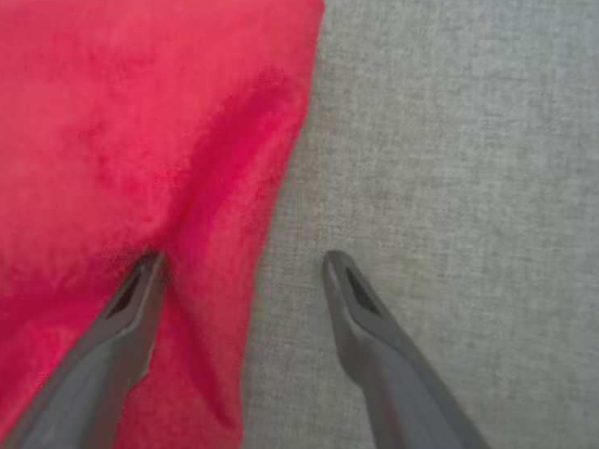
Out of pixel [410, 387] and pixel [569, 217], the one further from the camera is pixel [569, 217].
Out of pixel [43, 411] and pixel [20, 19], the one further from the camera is pixel [20, 19].
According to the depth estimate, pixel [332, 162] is 10.2 cm from the camera.
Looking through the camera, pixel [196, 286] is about 9.2 cm away.
